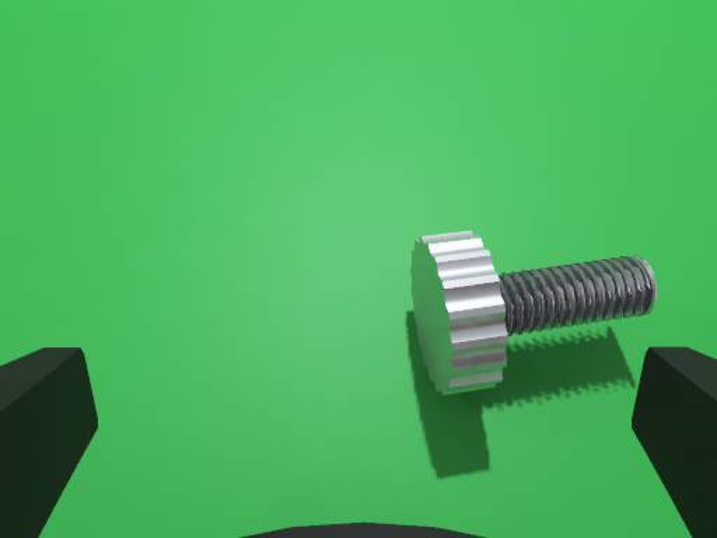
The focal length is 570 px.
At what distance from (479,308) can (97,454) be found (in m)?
0.098

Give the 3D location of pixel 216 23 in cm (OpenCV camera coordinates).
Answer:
(-5.6, -9.7, 22.6)

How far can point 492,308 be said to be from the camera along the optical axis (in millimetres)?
121

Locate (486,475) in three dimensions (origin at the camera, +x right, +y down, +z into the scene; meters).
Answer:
(0.031, 0.050, 0.138)

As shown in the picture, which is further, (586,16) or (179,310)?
(586,16)

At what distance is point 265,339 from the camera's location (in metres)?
0.156

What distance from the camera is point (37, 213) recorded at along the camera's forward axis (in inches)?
6.92

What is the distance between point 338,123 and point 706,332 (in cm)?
13.0

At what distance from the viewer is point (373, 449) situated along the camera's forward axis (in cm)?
14.1

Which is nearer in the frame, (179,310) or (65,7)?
(179,310)

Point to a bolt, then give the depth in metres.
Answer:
[532,301], 0.134 metres

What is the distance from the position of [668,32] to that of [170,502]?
24.4 centimetres

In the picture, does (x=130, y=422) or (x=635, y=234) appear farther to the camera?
(x=635, y=234)

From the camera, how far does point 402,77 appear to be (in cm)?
21.2

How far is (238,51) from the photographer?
0.713 ft

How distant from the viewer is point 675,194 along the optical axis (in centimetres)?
18.6

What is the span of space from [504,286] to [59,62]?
0.182 m

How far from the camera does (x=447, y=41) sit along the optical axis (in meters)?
0.223
